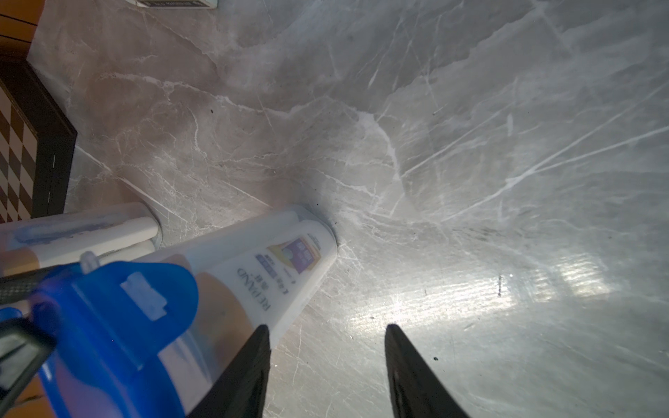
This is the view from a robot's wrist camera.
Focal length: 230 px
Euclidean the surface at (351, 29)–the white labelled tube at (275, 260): 153 mm
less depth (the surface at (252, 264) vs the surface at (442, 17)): The surface at (252, 264)
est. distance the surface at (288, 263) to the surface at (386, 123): 110 mm
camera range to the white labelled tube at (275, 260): 130 mm
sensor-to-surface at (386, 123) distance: 164 mm
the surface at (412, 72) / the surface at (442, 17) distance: 31 mm
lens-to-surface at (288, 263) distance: 136 mm
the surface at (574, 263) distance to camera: 137 mm
